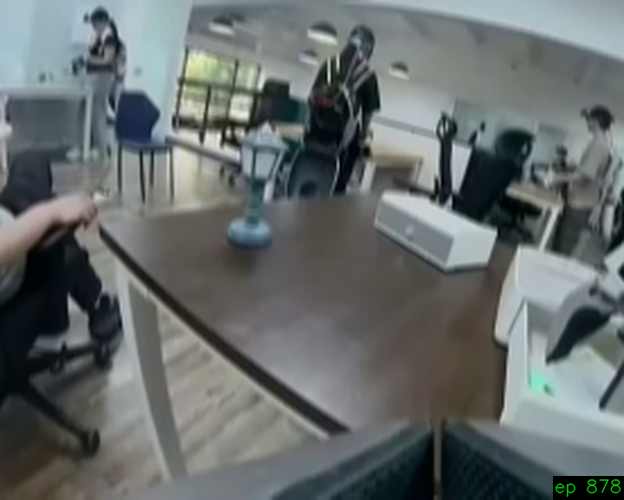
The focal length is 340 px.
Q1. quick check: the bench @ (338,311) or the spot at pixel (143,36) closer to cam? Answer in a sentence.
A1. The bench @ (338,311) is nearer.

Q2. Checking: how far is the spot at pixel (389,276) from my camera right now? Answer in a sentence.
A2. The depth is 55 cm.

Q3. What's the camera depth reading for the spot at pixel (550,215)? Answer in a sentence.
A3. It's roughly 249 cm from the lens.

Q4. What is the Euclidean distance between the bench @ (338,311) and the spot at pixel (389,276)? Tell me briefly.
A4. Somewhere around 15 cm.

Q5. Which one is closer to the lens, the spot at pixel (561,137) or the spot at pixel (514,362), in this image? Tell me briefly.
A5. Closer: the spot at pixel (514,362)

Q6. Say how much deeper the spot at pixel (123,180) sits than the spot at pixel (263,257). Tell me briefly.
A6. Around 274 cm deeper.

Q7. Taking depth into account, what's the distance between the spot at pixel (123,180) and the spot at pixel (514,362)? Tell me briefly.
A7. 370 cm

